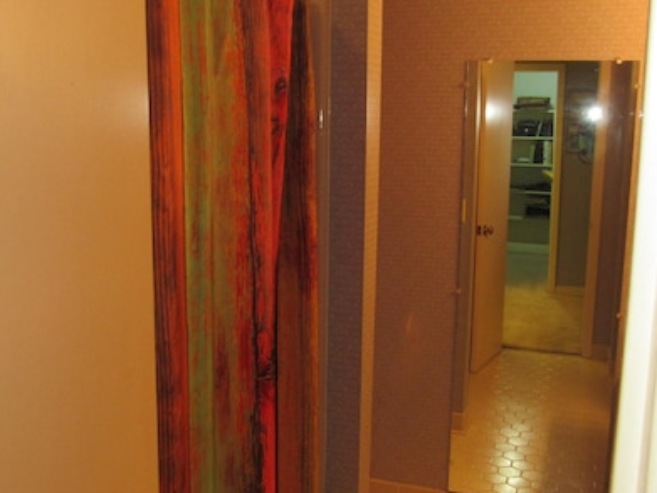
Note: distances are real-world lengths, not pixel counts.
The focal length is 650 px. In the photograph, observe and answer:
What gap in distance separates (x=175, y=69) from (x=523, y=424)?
221 centimetres

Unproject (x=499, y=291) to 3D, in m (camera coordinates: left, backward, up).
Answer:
(-0.71, -2.67, -0.19)

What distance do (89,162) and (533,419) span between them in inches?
93.9

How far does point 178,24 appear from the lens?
1.15 meters

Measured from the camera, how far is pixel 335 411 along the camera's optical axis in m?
1.88

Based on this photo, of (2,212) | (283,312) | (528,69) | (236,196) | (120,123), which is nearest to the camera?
(2,212)

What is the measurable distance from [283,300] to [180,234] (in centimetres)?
55

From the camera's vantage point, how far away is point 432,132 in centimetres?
265

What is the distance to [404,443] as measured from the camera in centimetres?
281

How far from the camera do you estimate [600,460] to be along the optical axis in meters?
2.60

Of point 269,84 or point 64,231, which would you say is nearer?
point 64,231

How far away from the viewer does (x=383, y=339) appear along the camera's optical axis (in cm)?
278

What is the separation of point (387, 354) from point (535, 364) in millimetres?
623

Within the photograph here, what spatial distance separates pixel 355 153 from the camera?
70.2 inches

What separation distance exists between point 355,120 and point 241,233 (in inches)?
21.3

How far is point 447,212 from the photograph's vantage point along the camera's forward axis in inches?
105

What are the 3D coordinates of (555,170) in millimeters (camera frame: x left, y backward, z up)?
(-898, -2544, 299)

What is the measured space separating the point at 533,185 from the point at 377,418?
1.19m

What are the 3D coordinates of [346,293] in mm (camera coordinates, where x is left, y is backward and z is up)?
(-54, -1842, -134)

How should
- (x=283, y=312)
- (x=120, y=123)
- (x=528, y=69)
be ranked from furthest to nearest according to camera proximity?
(x=528, y=69) > (x=283, y=312) > (x=120, y=123)

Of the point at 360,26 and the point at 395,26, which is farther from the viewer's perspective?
the point at 395,26

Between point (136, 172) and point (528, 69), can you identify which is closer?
point (136, 172)

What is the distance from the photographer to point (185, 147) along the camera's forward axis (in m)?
1.20
